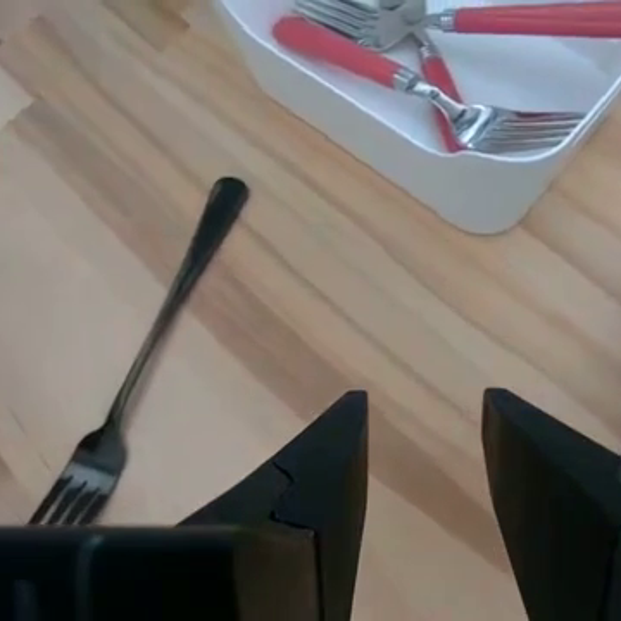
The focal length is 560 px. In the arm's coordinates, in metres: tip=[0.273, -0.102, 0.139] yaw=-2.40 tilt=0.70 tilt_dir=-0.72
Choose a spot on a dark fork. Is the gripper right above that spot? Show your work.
Dark fork: pixel (85, 483)
Where the gripper would land: (433, 465)
Gap right in the image ~ -0.157 m
Gap up in the image ~ -0.008 m
Image right, in the arm's axes = (cos(yaw), sin(yaw)) = (cos(-2.40), sin(-2.40)) = (-0.737, -0.675)
Image up, in the arm's axes = (-sin(yaw), cos(yaw)) = (0.675, -0.737)
Move = gap right * image right + gap up * image up = -0.157 * (-0.737, -0.675) + (-0.008) * (0.675, -0.737) = (0.110, 0.112) m
Target = tip + move = (0.273, -0.102) + (0.110, 0.112) = (0.383, 0.010) m
Length of the move = sqrt(0.110**2 + 0.112**2) = 0.157 m
Lined up (within 0.02 m)? 0.157 >= 0.02, so no
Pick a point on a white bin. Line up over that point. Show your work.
White bin: pixel (533, 75)
Where the gripper would land: (433, 465)
Gap right in the image ~ 0.060 m
Gap up in the image ~ 0.204 m
Image right, in the arm's axes = (cos(yaw), sin(yaw)) = (cos(-2.40), sin(-2.40)) = (-0.737, -0.675)
Image up, in the arm's axes = (-sin(yaw), cos(yaw)) = (0.675, -0.737)
Move = gap right * image right + gap up * image up = 0.060 * (-0.737, -0.675) + 0.204 * (0.675, -0.737) = (0.093, -0.191) m
Target = tip + move = (0.273, -0.102) + (0.093, -0.191) = (0.366, -0.293) m
Length of the move = sqrt(0.093**2 + (-0.191)**2) = 0.212 m
Lined up already (within 0.02 m)? 0.212 >= 0.02, so no
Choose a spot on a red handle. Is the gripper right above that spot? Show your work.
Red handle: pixel (301, 35)
Where the gripper would land: (433, 465)
Gap right in the image ~ -0.066 m
Gap up in the image ~ 0.229 m
Image right, in the arm's axes = (cos(yaw), sin(yaw)) = (cos(-2.40), sin(-2.40)) = (-0.737, -0.675)
Image up, in the arm's axes = (-sin(yaw), cos(yaw)) = (0.675, -0.737)
Move = gap right * image right + gap up * image up = -0.066 * (-0.737, -0.675) + 0.229 * (0.675, -0.737) = (0.203, -0.124) m
Target = tip + move = (0.273, -0.102) + (0.203, -0.124) = (0.476, -0.226) m
Length of the move = sqrt(0.203**2 + (-0.124)**2) = 0.238 m
Lined up (within 0.02 m)? 0.238 >= 0.02, so no
